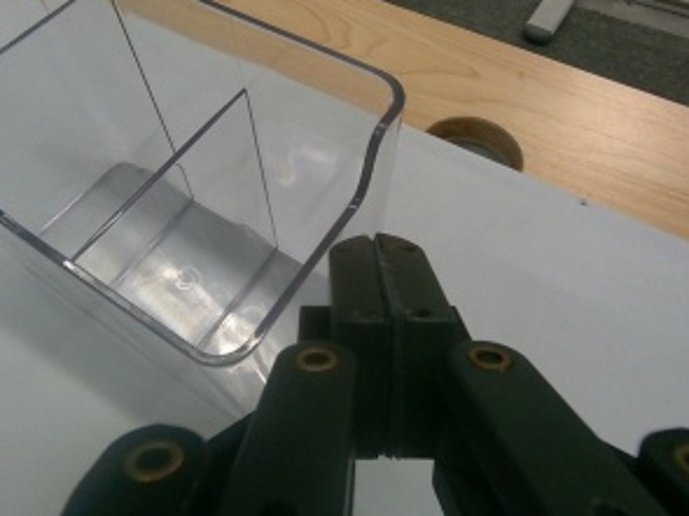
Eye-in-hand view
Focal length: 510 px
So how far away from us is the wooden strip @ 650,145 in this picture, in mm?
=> 247 millimeters.
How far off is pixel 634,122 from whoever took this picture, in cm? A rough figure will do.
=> 25 centimeters.
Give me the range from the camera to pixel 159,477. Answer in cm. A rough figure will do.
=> 5 centimeters.
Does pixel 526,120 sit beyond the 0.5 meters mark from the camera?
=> No.
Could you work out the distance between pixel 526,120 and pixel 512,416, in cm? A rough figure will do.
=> 22 centimeters.
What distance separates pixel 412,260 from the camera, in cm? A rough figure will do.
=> 10 centimeters.
